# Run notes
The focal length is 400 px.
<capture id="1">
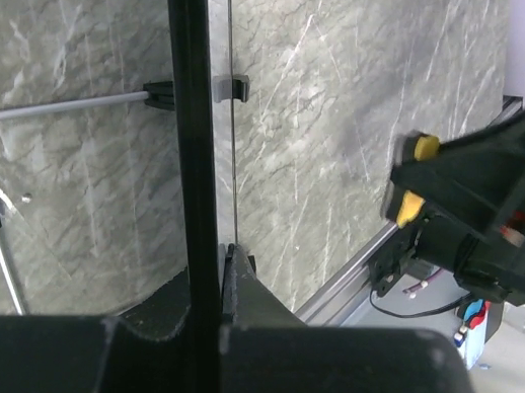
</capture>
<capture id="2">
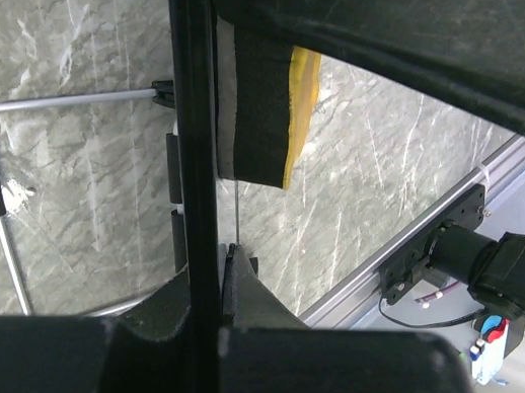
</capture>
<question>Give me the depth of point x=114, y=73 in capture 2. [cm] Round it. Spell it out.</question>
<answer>twenty-three centimetres</answer>
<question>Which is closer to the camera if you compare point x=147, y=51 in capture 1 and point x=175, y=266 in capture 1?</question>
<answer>point x=147, y=51 in capture 1</answer>
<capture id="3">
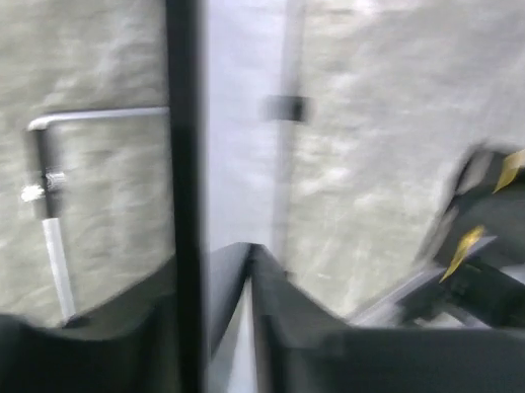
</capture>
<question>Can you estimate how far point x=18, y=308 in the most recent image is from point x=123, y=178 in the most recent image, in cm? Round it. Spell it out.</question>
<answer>eleven centimetres</answer>
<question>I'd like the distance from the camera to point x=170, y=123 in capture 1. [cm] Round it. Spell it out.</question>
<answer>twenty-six centimetres</answer>
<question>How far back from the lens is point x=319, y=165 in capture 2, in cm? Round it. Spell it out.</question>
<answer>thirty-six centimetres</answer>
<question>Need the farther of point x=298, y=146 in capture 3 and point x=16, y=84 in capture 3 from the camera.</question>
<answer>point x=298, y=146 in capture 3</answer>
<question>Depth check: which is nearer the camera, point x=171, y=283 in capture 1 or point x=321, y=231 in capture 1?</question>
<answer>point x=171, y=283 in capture 1</answer>
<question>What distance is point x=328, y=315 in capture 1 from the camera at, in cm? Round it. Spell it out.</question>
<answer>forty-six centimetres</answer>
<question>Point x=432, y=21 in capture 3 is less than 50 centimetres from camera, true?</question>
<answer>yes</answer>
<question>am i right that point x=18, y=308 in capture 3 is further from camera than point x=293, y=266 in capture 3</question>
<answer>no</answer>
